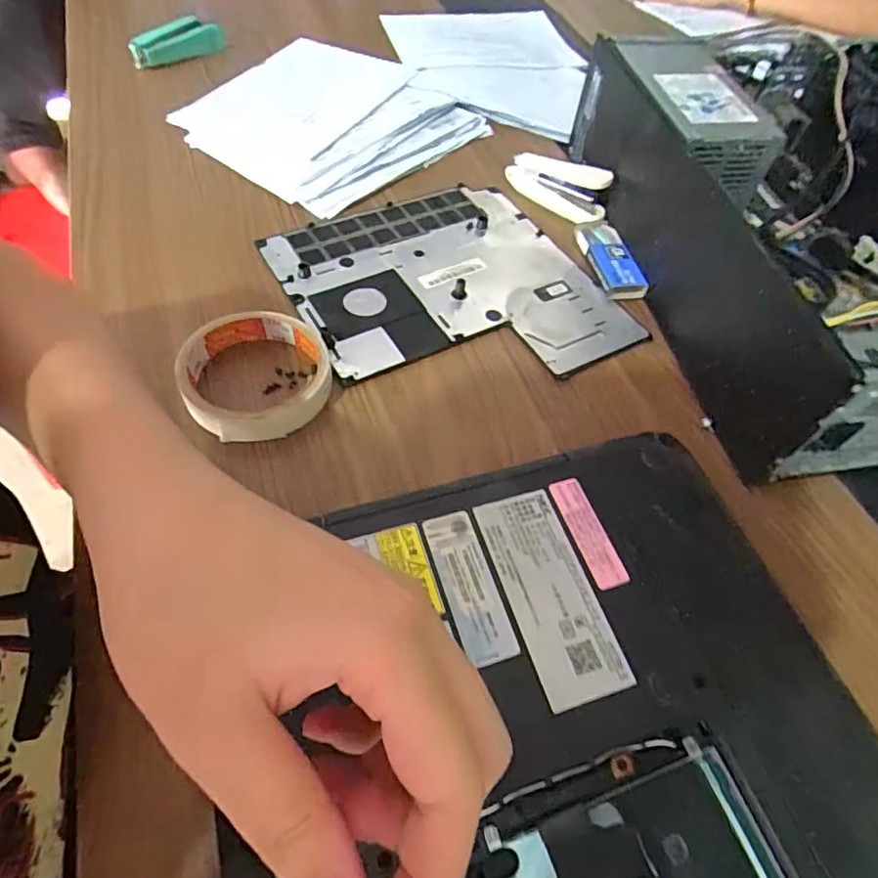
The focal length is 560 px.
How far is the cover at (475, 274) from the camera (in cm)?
41.2
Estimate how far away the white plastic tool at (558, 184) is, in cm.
46.8
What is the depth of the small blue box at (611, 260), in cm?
43.8
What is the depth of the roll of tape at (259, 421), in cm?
34.5
